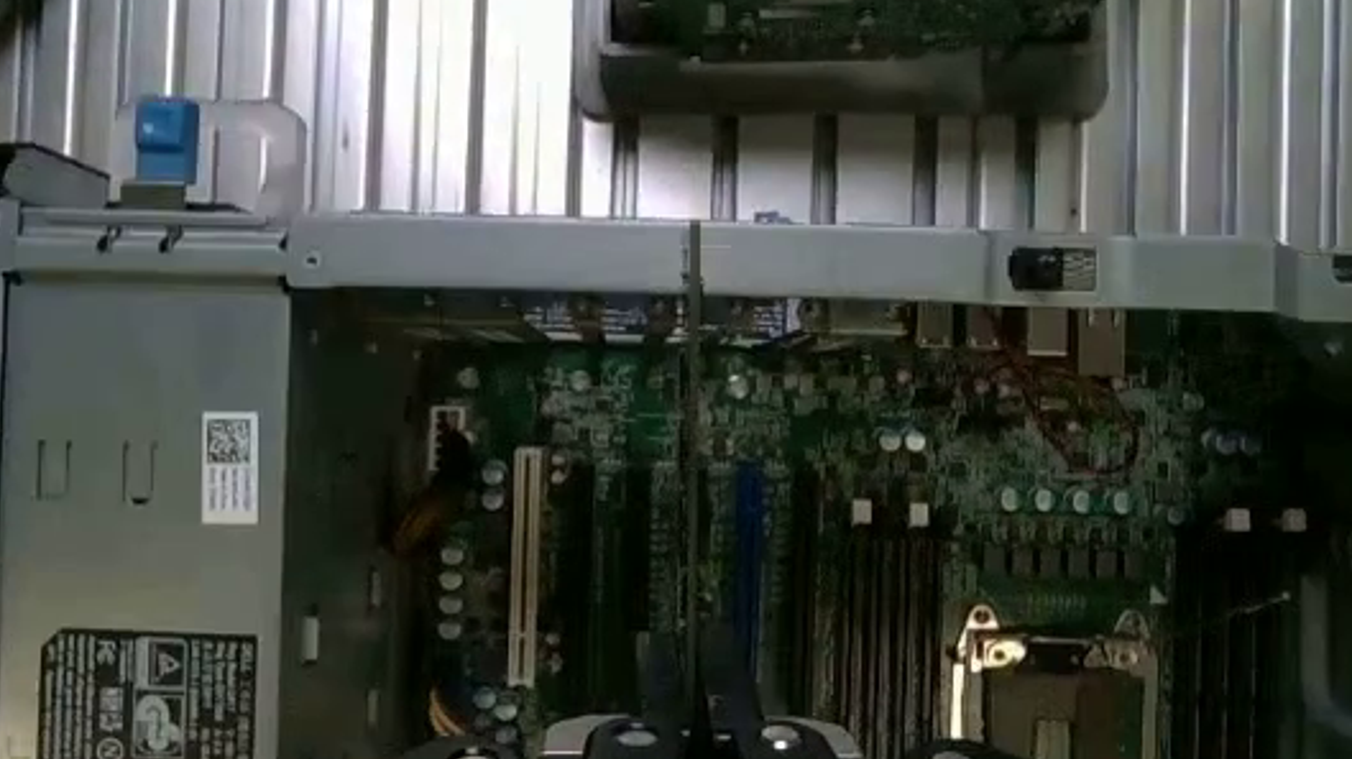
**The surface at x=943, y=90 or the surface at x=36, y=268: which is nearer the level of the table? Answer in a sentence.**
Of the surface at x=943, y=90 and the surface at x=36, y=268, the surface at x=943, y=90 is lower.

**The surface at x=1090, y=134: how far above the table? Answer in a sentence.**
Relative to the table, the height of the surface at x=1090, y=134 is 0 cm.

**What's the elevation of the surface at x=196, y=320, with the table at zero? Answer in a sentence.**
The surface at x=196, y=320 is 16 cm above the table.

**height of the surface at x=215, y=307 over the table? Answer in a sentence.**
The surface at x=215, y=307 is 16 cm above the table.

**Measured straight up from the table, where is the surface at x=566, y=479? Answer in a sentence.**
Relative to the table, the height of the surface at x=566, y=479 is 2 cm.

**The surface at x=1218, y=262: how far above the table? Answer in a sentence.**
Relative to the table, the height of the surface at x=1218, y=262 is 17 cm.

